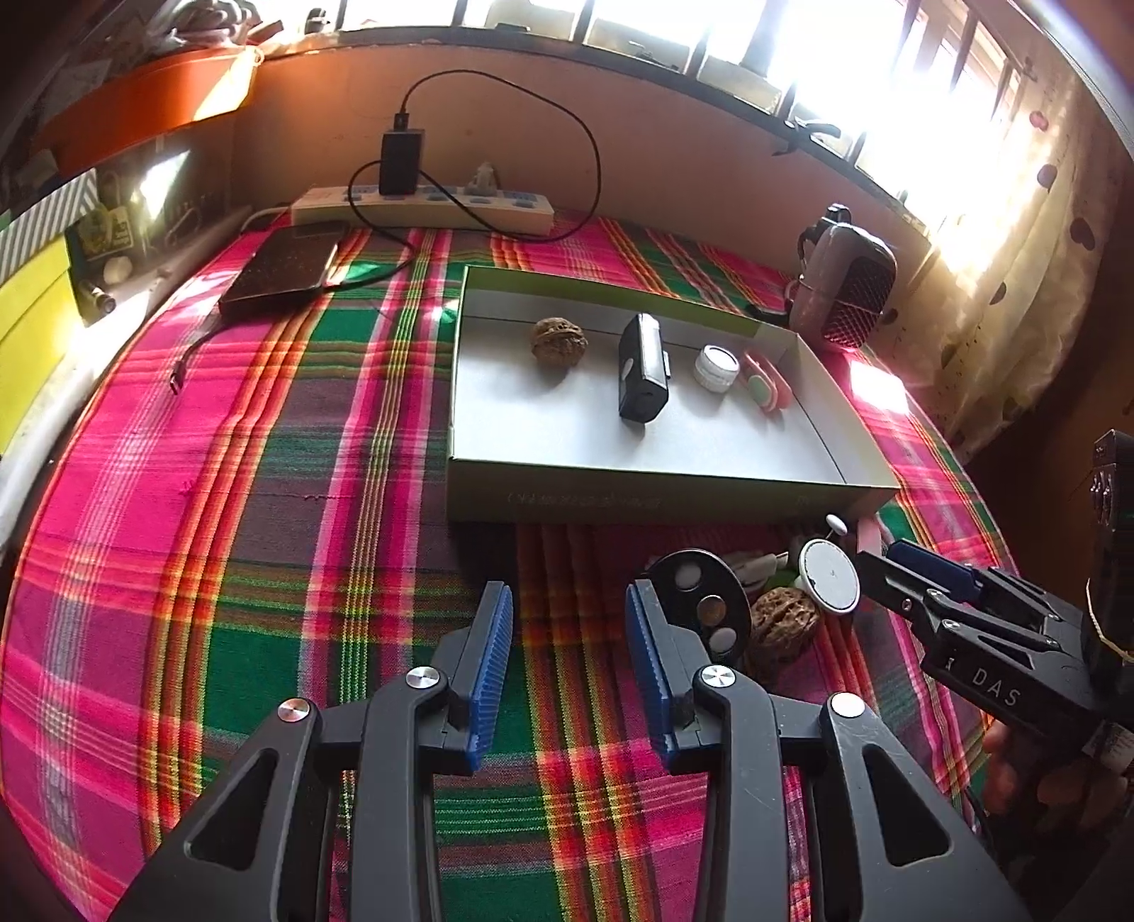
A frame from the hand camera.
If the walnut located at (557, 340) were nudged slightly to the right from the camera's view, would the walnut located at (557, 340) and the dark phone located at (289, 267) end up further apart or closer together?
Answer:
further apart
In which direction, left or right, would the dark phone located at (289, 267) travel across the frame if it were taken away from the middle?
Answer:
left
